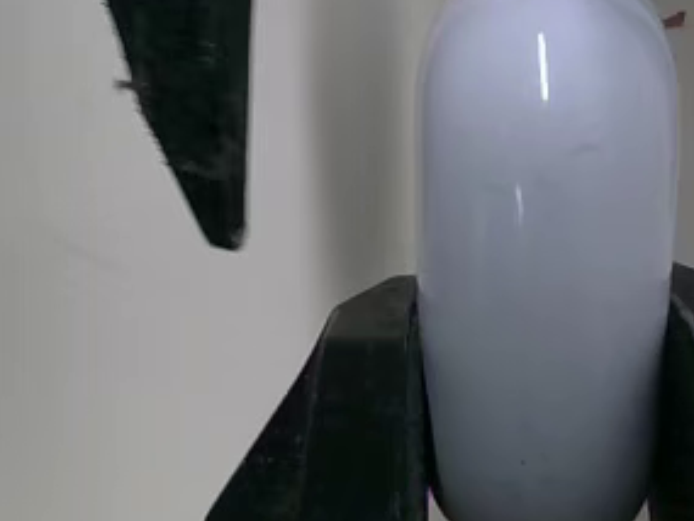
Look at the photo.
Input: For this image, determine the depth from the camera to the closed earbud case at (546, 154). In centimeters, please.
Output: 6.9 cm
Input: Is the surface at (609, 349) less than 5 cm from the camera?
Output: No
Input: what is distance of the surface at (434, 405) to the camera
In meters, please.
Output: 0.078 m
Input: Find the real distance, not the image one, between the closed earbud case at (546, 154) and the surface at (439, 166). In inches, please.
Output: 0.4 in
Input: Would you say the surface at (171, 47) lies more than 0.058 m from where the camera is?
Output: Yes
